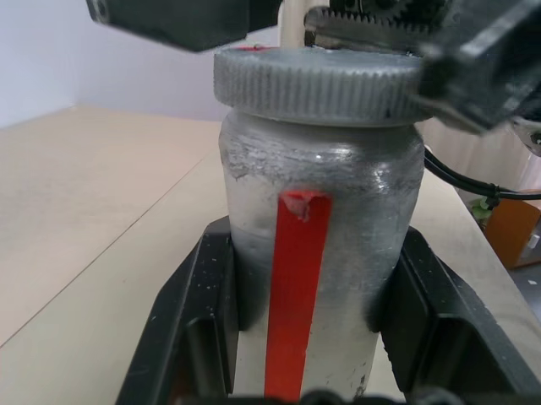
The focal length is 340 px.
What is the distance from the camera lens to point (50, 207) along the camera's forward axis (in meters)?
0.351

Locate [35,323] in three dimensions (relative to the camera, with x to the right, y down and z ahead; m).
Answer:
(-0.158, 0.081, 0.222)

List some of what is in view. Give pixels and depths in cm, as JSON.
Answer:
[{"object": "grey ribbed lid", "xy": [313, 85], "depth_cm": 5.2}, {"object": "jar", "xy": [338, 220], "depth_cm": 5.9}]

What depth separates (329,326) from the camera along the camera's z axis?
71 millimetres

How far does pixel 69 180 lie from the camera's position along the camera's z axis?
0.409 metres

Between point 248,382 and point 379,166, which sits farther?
point 248,382

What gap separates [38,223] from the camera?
32.6 cm

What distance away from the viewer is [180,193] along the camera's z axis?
386mm

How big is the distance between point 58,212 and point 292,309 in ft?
1.172

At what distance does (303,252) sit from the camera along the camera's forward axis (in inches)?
2.43

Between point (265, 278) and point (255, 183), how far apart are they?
0.021 m

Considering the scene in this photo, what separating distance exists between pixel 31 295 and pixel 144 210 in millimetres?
133

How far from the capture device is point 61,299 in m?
0.241

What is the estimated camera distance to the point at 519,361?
0.186 feet

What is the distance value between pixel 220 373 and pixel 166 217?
0.296 m

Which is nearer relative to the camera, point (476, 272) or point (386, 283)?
point (386, 283)

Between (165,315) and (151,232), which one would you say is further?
(151,232)

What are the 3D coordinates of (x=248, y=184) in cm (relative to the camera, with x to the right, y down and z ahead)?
(-0.4, -0.4, 6.2)
